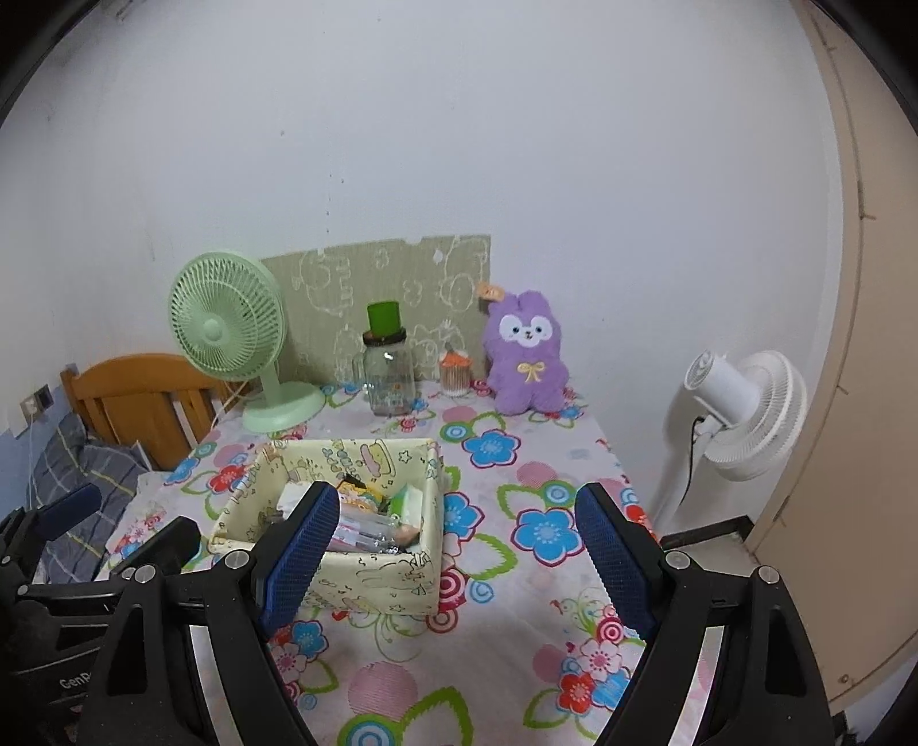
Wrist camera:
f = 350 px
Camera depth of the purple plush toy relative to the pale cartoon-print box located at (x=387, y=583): farther.
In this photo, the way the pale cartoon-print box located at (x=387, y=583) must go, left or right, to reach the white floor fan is right.
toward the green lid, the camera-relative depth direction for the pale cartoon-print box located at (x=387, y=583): farther
